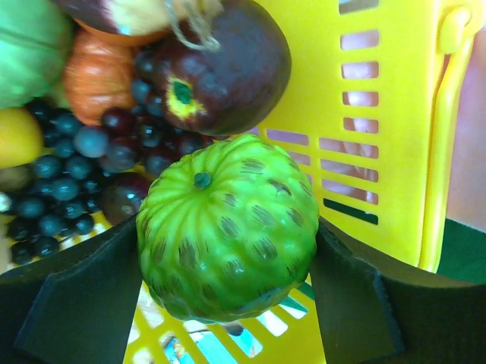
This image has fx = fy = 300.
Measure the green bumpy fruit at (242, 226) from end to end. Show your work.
True size ≈ 7.0 cm
Edges: (140, 265), (315, 200)
Size in the image = √((315 - 140)² + (265 - 200)²) = 187 px
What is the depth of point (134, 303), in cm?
11.9
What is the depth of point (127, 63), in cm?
19.8
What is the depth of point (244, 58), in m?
0.146
